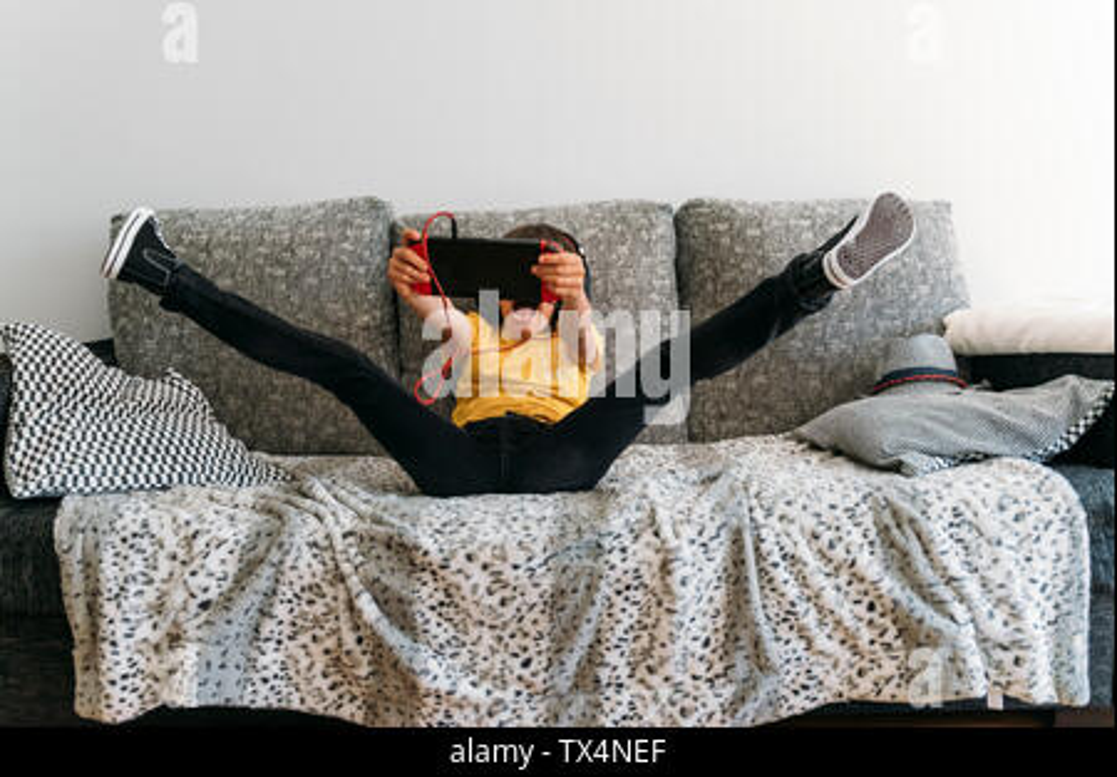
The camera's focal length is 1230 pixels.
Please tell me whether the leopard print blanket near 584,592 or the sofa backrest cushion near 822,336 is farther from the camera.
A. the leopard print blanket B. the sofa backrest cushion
B
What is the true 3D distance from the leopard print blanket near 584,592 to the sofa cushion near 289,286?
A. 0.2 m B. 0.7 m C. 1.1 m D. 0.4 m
C
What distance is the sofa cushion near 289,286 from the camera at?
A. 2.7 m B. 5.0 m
A
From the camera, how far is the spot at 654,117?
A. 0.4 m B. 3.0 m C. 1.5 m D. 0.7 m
B
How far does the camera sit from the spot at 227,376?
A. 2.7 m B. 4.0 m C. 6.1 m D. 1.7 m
A
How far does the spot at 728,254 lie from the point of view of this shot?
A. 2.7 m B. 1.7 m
A
